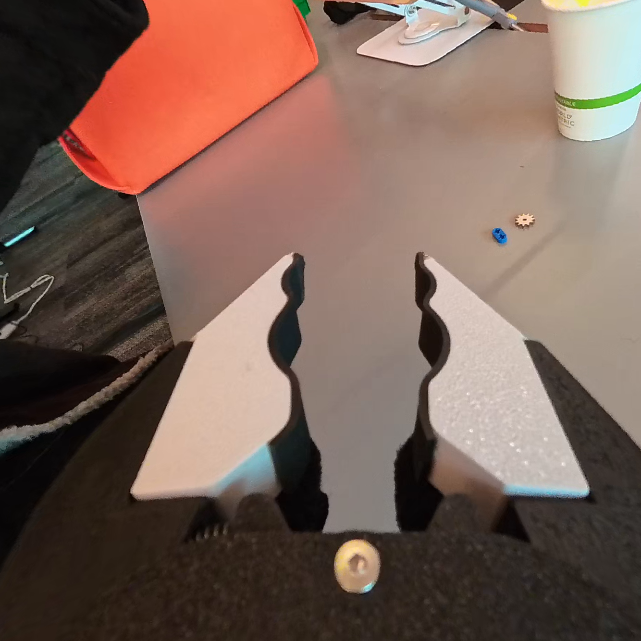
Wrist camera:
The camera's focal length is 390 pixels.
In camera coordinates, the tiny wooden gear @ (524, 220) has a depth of 29 centimeters.
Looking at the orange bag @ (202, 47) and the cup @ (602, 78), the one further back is the orange bag.
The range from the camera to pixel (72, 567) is 6 centimeters.
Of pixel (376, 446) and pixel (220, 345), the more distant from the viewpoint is pixel (376, 446).
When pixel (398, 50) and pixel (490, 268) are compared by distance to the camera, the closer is pixel (490, 268).
